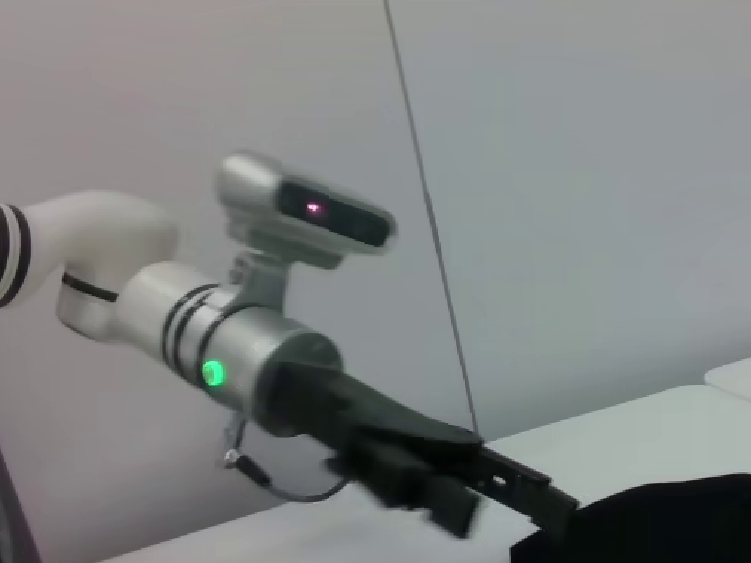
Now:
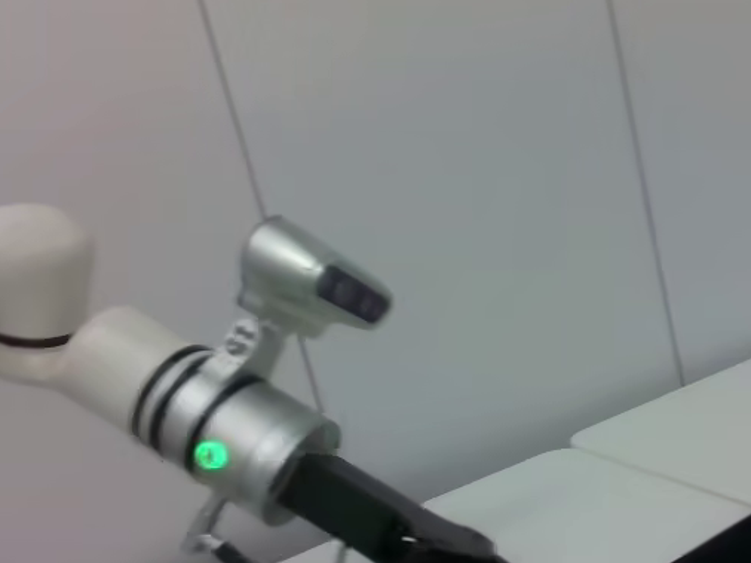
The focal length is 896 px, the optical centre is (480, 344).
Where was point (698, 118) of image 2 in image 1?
out of view
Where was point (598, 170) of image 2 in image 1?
out of view
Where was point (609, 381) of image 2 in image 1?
[748, 319]
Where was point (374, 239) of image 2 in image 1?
[521, 152]
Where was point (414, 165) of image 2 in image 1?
[570, 76]
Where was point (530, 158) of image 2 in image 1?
[692, 76]
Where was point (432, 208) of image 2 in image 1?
[583, 123]
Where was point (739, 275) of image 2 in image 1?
out of view
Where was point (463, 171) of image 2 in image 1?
[620, 86]
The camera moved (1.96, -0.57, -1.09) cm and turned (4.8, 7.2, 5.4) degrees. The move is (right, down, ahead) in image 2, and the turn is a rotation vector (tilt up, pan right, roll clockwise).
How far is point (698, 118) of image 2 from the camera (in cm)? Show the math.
Same point in image 1: out of view, so can't triangulate
Estimated depth ≈ 95.0 cm
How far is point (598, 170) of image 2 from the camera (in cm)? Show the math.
Same point in image 1: out of view, so can't triangulate
Estimated depth ≈ 91.7 cm
